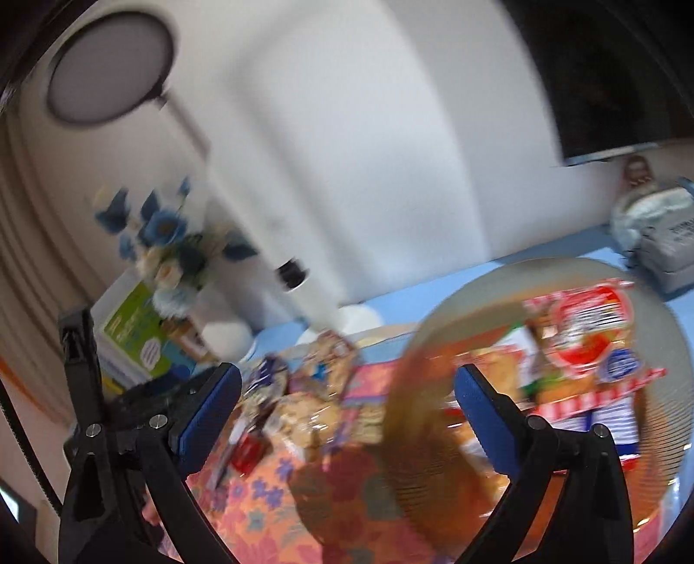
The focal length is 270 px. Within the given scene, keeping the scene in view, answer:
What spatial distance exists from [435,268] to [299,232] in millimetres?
212

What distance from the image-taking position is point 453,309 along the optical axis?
0.24 m

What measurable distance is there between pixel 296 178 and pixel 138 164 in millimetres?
315

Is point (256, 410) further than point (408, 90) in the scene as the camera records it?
Yes

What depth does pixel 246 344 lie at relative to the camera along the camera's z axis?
488mm

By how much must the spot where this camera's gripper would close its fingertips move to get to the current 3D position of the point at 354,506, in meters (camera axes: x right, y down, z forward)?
(0.007, 0.171, 0.064)

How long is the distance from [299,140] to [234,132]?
3.79 inches

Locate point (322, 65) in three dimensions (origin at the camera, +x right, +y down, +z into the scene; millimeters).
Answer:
(-27, -262, 229)

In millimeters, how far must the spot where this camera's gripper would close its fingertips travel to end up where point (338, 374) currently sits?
165

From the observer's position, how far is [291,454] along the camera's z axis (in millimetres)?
274

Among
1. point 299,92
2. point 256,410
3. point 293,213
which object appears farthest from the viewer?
point 293,213

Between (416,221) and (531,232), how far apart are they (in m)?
0.18

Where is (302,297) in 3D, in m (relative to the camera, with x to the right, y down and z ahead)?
(-0.058, 0.011, 0.360)

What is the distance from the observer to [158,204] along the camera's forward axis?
35.2 cm

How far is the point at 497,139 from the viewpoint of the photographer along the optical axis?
0.25 metres

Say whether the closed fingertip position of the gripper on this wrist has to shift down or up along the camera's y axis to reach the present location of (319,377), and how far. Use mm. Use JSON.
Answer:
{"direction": "down", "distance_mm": 63}

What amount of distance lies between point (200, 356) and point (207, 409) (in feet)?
1.80

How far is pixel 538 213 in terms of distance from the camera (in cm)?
29.5

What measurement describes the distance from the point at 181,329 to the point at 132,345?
0.444 ft

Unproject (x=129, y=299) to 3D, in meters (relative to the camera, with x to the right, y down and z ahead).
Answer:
(-0.495, 0.022, 0.464)

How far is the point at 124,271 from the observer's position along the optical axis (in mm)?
531

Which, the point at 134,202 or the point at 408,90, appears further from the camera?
the point at 134,202

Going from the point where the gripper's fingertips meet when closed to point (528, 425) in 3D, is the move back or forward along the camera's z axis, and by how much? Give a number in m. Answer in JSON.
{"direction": "back", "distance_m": 0.070}

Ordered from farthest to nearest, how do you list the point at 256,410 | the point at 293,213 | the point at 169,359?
the point at 169,359 → the point at 293,213 → the point at 256,410

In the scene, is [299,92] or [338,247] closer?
[299,92]

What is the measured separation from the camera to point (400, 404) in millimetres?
195

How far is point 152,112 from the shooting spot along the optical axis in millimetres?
269
